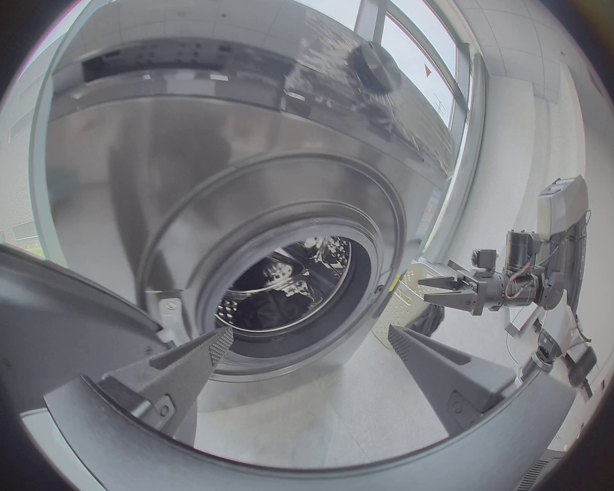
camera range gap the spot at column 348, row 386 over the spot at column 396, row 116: 38 centimetres
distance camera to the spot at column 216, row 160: 10 centimetres
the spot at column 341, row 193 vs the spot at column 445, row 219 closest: the spot at column 341, row 193
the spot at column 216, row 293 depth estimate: 16 centimetres
